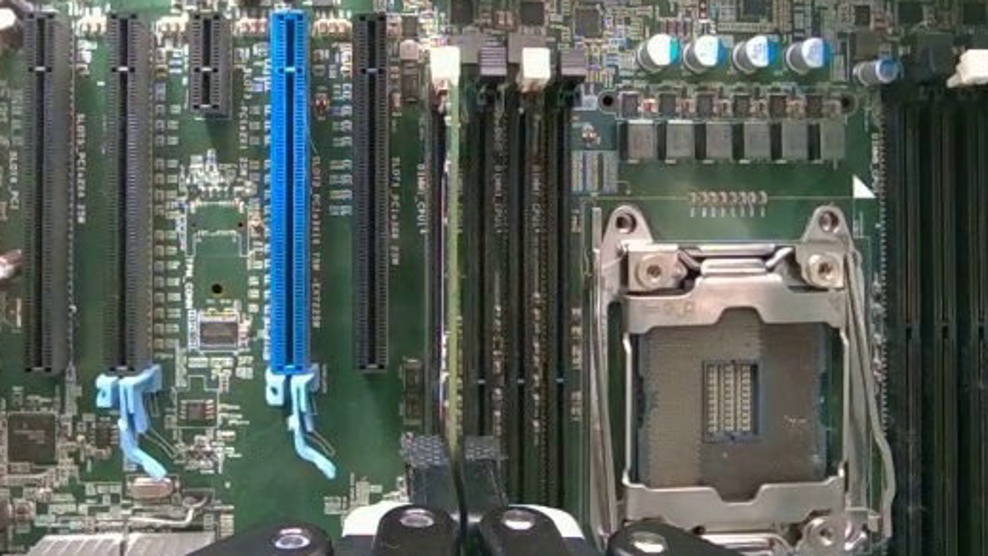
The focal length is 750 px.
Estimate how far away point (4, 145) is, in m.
0.192
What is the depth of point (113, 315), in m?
0.188
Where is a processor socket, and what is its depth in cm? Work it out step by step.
Location: (731, 381)
Edge pixels: (591, 396), (874, 396)
Apparent span = 874 − 591 = 283 px
True span ≈ 7.8 cm
Depth = focal length × true span ÷ apparent span = 750 × 7.8 ÷ 283 = 20.7 cm
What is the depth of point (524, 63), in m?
0.180
